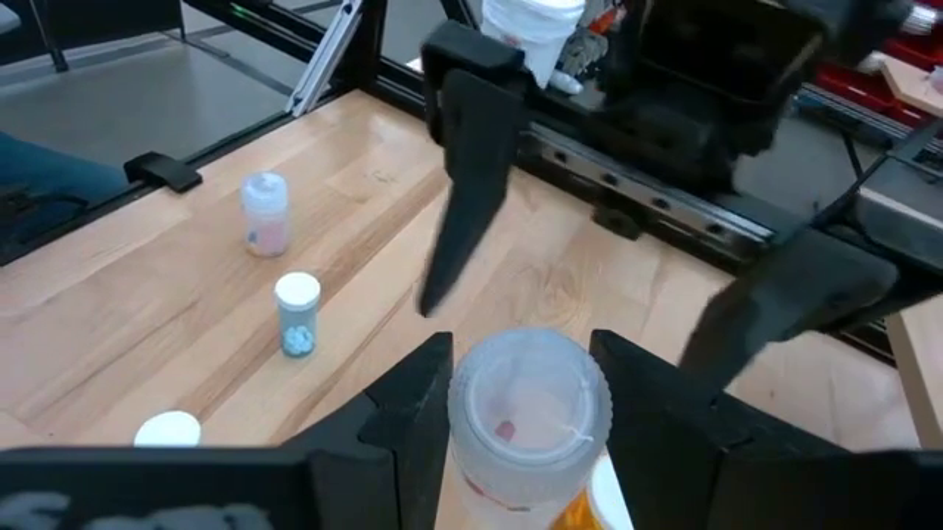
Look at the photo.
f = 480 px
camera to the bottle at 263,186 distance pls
Roughly 34.8 centimetres

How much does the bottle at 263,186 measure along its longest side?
Roughly 6.6 centimetres

